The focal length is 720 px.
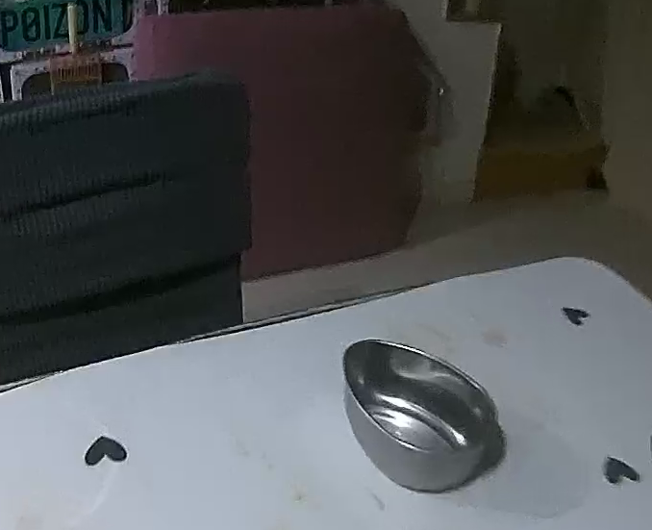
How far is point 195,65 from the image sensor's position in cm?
169.5

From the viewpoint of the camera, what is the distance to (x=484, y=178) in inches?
103.57

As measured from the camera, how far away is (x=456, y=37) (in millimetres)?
2257

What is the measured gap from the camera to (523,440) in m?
0.48

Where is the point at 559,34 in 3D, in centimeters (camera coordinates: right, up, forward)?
(93.6, 96.4, 270.3)

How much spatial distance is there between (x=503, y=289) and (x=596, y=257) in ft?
6.17

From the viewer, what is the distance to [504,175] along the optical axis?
267.4cm

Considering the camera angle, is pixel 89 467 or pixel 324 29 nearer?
pixel 89 467

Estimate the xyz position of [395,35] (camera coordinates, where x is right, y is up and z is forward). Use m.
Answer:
(0.204, 0.669, 1.995)

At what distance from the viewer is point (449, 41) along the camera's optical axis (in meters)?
2.25

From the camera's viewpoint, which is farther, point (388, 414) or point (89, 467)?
point (388, 414)

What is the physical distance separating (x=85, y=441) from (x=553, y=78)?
2797mm

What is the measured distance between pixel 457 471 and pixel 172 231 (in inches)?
22.18

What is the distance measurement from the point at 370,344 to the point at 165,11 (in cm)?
152.6

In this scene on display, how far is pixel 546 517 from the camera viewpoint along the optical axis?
1.388 ft

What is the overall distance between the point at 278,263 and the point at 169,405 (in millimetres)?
1583

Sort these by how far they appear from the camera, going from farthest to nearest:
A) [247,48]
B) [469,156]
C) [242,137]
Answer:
[469,156] → [247,48] → [242,137]

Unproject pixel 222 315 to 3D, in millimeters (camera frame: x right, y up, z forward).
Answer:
(-144, -69, 992)

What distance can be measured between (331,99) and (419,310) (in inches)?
55.29

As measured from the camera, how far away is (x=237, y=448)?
1.488 feet

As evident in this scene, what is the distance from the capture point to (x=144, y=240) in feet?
2.85

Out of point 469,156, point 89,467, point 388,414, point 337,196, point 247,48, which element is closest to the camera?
point 89,467

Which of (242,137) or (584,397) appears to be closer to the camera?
(584,397)
